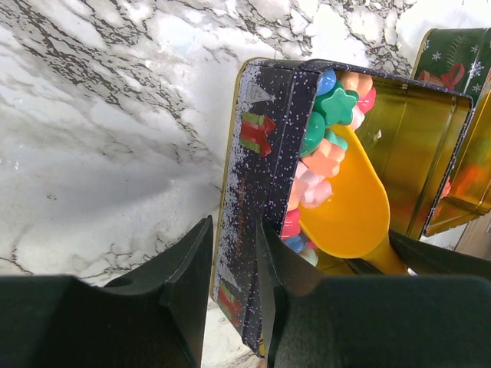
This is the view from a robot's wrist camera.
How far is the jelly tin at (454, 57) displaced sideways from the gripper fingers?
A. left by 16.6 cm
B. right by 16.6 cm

B

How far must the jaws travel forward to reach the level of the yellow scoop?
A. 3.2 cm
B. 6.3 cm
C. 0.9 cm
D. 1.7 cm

A

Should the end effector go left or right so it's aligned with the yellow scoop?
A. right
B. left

A

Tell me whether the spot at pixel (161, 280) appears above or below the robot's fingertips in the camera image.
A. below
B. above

A

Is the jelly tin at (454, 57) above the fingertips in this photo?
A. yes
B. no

A

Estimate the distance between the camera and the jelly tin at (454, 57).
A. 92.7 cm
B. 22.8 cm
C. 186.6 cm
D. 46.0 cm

B

